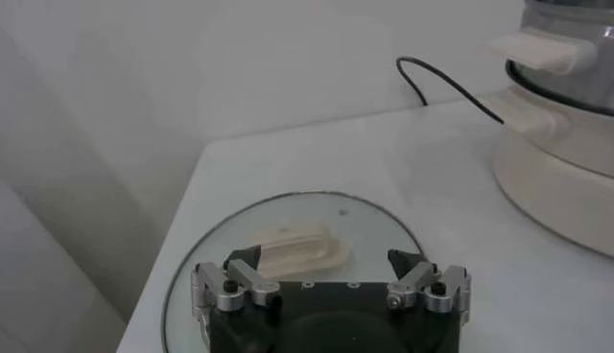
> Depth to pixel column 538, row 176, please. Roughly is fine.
The depth is 0.32 meters.
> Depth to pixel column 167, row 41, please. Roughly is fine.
The depth is 0.53 meters.
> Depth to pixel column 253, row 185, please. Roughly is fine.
The depth is 0.49 meters.
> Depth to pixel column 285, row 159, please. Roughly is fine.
The depth is 0.54 meters.
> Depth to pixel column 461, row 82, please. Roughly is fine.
The depth is 0.62 meters.
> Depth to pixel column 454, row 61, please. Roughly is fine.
The depth is 0.60 meters.
